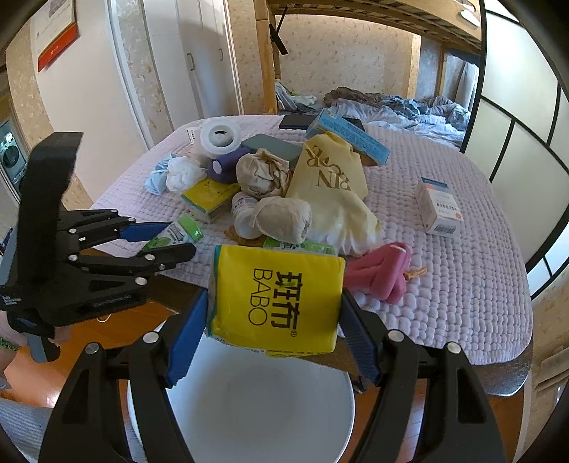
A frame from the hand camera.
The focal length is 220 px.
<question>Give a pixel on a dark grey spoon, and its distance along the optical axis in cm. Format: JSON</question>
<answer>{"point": null, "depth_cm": null}</answer>
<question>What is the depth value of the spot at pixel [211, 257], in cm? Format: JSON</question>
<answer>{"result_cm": 20.9}</answer>
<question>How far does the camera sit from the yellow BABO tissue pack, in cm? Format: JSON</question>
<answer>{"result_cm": 10.4}</answer>
